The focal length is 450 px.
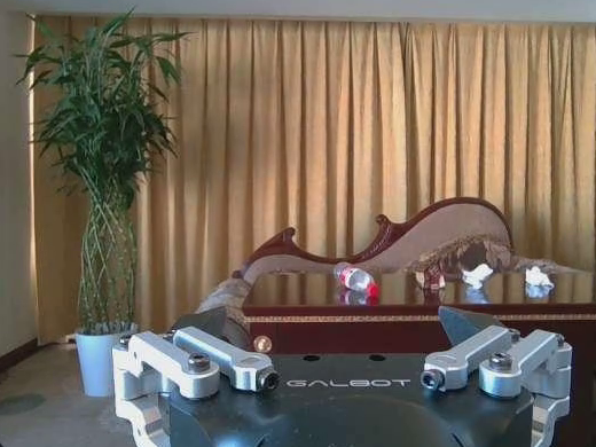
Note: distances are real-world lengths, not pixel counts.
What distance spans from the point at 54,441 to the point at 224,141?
203.8 cm

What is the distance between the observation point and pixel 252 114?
3238mm

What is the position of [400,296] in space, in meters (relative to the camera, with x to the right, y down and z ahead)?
(0.275, 0.194, 1.206)

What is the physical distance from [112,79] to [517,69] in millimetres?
2800

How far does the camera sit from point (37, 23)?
9.605 feet

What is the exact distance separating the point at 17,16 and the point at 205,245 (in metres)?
1.97

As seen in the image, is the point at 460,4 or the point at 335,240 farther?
the point at 335,240

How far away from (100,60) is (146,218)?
45.45 inches

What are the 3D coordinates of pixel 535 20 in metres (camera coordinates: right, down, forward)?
(1.652, -1.414, 3.028)

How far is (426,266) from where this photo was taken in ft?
7.94

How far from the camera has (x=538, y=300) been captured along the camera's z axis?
1153 millimetres

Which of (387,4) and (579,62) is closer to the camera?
(387,4)

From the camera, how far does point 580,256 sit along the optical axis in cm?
331.6

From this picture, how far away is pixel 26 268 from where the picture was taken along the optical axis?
3149 mm

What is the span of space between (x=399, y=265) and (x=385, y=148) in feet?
3.44

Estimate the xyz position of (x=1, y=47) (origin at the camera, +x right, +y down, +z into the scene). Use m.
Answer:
(-1.866, -1.111, 2.853)

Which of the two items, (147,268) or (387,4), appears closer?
(387,4)

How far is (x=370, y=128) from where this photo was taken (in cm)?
322.4

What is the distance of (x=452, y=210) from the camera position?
2.73 m

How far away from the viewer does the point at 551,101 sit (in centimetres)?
329.9

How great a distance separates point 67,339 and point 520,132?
12.000 feet
